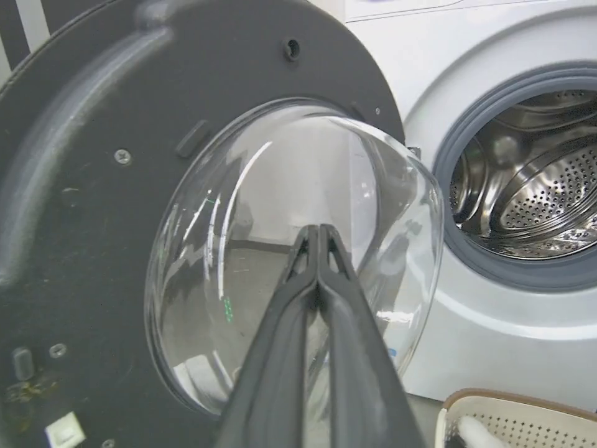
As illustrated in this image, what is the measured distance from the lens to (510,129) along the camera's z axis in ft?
2.18

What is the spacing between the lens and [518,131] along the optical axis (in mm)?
656

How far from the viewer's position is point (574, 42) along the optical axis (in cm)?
32.3

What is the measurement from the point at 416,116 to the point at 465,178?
40.4 cm

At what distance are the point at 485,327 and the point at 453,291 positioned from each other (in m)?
0.08

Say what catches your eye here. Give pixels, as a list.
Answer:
- washing machine door [54, 218]

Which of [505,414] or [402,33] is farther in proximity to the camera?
[505,414]

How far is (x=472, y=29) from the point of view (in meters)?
0.35

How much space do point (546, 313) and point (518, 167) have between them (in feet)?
1.27

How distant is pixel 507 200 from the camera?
0.73m

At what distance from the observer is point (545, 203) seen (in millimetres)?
655

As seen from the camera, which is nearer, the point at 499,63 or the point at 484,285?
the point at 499,63

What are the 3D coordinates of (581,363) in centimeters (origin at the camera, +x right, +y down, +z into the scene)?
(47.1, 23.5, 45.3)

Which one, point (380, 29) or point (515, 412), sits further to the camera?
point (515, 412)

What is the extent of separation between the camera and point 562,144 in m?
0.59

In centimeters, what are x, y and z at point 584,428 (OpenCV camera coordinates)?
(44.9, 32.5, 42.2)

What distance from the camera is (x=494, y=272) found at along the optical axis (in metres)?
0.48

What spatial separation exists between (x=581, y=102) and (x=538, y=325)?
1.483ft
